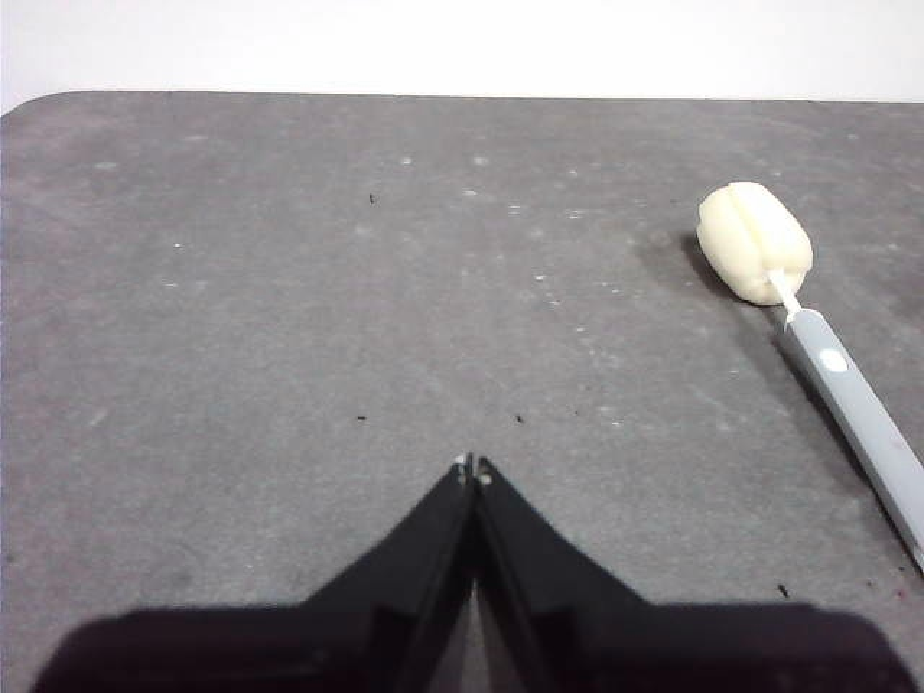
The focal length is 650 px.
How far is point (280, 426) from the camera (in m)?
0.29
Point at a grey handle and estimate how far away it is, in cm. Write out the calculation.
Pixel: (890, 462)
Opposite edges: (851, 445), (892, 420)
Apparent span = sqrt((892 - 851)^2 + (445 - 420)^2) = 48 px
True span: about 2.1 cm
Distance = focal length * true span / apparent span = 650 * 2.1 / 48 = 28.4 cm
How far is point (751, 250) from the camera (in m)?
0.38
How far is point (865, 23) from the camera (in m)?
0.71
